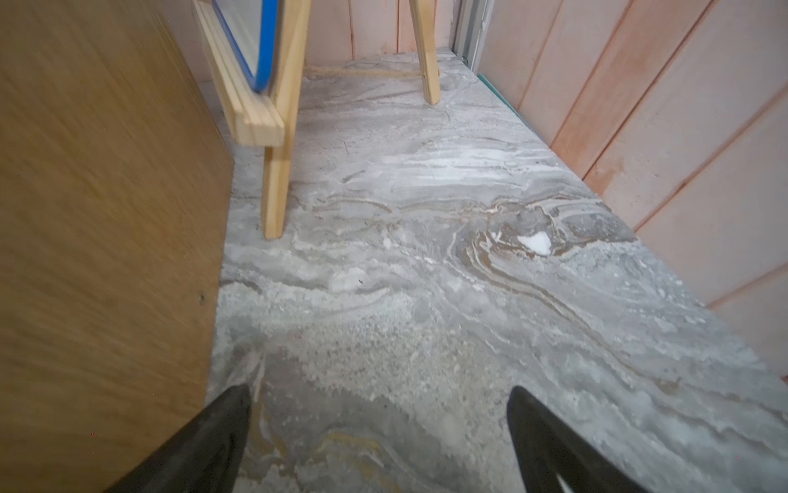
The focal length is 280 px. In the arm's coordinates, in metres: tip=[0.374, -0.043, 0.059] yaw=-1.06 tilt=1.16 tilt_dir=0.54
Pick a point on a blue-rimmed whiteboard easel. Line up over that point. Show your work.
Blue-rimmed whiteboard easel: pixel (273, 107)
Where the gripper would land: (386, 426)
Offset right in the picture: about -0.059 m
Offset up in the picture: about 0.126 m
Picture right, in the arm's axes = (cos(yaw), sin(yaw)) = (cos(-1.06), sin(-1.06)) = (0.489, -0.872)
Picture up, in the arm's axes = (-sin(yaw), cos(yaw)) = (0.872, 0.489)
Move = offset right * picture right + offset up * picture up = -0.059 * (0.489, -0.872) + 0.126 * (0.872, 0.489) = (0.081, 0.113) m
New position = tip + move = (0.374, -0.043) + (0.081, 0.113) = (0.455, 0.070) m
Distance to move = sqrt(0.081^2 + 0.113^2) = 0.139 m
Already lined up (within 0.02 m)? 0.139 >= 0.02, so no
